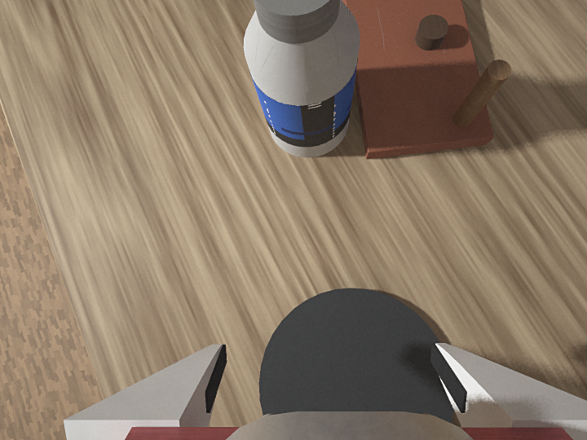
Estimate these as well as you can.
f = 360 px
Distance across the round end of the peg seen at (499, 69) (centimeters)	1.0
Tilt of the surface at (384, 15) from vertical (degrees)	90
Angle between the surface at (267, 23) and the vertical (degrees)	1
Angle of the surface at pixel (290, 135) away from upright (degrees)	0
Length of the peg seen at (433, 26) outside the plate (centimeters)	0.9
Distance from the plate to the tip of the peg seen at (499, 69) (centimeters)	4.3
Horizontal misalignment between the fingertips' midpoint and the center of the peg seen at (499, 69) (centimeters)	13.6
